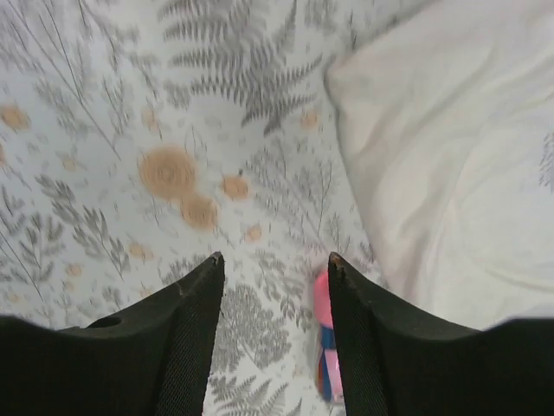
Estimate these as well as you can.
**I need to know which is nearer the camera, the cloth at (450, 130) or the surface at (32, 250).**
The cloth at (450, 130).

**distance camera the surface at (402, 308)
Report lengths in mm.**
83 mm.

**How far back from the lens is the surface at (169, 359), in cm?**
7.2 cm.

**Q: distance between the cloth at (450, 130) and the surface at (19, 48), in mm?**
309 mm.

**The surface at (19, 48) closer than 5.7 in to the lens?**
No.

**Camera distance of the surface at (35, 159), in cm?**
26.6 cm.

